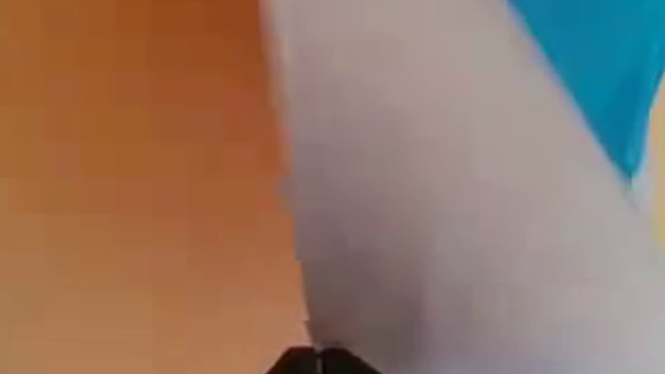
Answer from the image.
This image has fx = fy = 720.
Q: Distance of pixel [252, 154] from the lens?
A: 0.170m.
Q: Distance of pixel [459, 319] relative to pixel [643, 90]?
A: 0.227m.
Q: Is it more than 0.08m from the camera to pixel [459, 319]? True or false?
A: True.
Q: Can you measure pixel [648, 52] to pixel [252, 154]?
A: 0.208m.
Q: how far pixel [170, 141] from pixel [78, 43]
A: 0.028m.
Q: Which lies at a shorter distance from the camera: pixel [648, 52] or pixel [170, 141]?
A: Pixel [170, 141].
